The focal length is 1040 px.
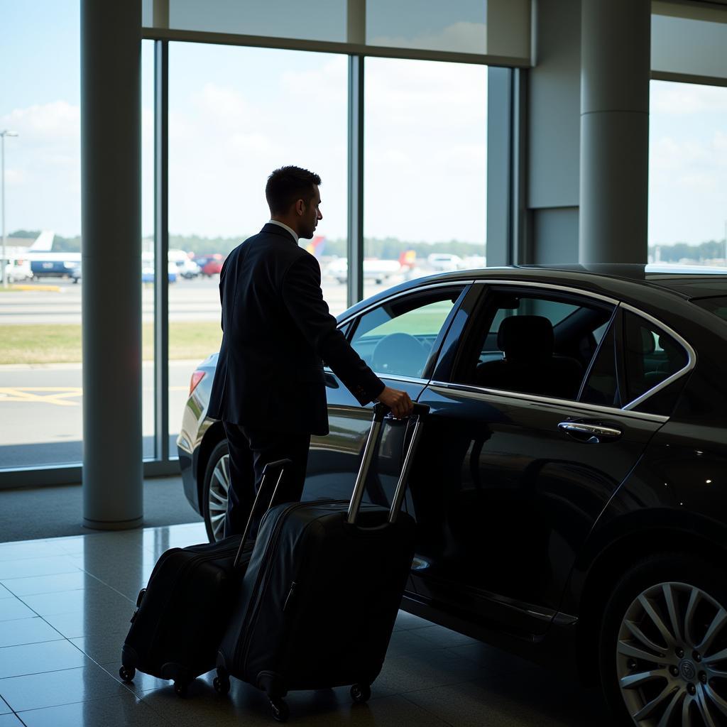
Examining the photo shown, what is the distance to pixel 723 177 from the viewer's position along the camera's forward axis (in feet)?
30.8

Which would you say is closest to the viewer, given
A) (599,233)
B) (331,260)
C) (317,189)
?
(317,189)

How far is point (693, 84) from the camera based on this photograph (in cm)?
932

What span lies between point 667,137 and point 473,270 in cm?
625

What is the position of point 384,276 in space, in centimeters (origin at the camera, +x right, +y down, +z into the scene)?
(17, -72, 861)

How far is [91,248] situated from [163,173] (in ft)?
6.13

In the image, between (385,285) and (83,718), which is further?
(385,285)

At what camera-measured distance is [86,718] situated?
328 cm

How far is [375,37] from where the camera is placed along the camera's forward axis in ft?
26.9

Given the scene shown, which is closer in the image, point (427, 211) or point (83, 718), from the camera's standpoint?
point (83, 718)

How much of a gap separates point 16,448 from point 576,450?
533 cm

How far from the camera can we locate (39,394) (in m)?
7.45

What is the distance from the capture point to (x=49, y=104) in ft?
24.1

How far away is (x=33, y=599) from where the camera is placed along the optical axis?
463cm

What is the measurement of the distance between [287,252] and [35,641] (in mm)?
1829

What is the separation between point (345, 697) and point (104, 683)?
84 centimetres

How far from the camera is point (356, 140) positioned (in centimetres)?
835

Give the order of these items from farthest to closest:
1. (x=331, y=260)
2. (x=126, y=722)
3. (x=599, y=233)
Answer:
1. (x=331, y=260)
2. (x=599, y=233)
3. (x=126, y=722)

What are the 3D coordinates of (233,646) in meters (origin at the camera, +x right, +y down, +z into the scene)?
(-0.41, 0.89, 3.30)

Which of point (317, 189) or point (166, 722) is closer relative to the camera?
point (166, 722)

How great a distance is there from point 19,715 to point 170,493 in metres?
3.78

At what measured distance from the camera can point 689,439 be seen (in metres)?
2.68

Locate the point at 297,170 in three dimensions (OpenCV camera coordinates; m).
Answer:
(-0.24, -0.70, 3.80)
